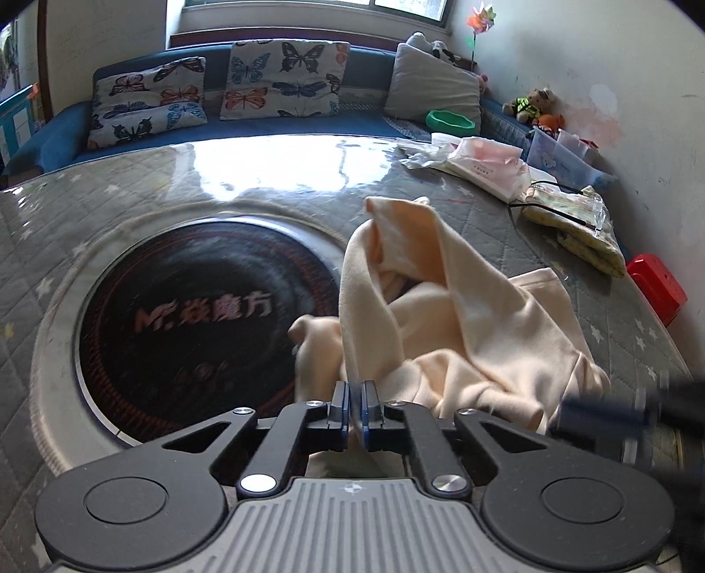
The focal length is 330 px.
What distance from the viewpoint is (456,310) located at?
222 millimetres

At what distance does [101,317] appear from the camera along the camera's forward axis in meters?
0.215

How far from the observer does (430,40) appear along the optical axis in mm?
1956

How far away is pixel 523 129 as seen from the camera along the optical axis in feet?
4.765

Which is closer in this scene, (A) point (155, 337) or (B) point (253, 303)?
(A) point (155, 337)

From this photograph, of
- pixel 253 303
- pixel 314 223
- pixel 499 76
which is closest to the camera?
pixel 253 303

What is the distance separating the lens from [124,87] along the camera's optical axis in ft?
3.331

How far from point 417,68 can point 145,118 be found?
57.09 inches

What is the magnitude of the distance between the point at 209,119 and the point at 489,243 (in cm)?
153.0

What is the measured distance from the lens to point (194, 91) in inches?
47.83

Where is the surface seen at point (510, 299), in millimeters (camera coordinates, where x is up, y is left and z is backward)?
(8, -117, -229)

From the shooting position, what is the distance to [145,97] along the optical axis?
42.75 inches

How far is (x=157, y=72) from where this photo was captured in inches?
41.55

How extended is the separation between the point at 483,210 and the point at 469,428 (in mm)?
396

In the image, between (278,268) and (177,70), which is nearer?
(278,268)

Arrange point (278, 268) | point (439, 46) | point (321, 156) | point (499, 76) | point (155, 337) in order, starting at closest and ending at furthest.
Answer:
point (155, 337) < point (278, 268) < point (321, 156) < point (439, 46) < point (499, 76)

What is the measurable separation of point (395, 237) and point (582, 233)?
315 mm

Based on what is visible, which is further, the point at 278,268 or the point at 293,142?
the point at 293,142

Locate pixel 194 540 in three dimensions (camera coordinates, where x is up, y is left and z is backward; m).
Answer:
(-0.043, 0.030, -0.045)

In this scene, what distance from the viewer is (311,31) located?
1.507m

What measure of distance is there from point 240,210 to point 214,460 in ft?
0.997

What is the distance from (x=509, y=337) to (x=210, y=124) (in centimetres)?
155.7

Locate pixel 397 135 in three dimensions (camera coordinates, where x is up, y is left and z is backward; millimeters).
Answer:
(836, -205, -1408)
